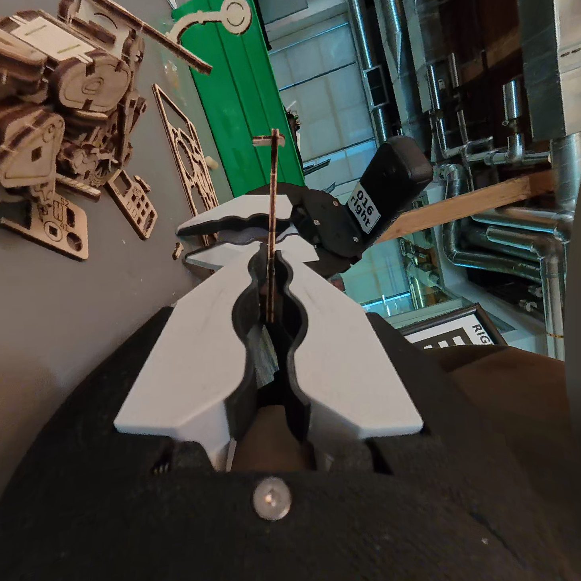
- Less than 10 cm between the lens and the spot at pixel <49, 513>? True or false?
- true
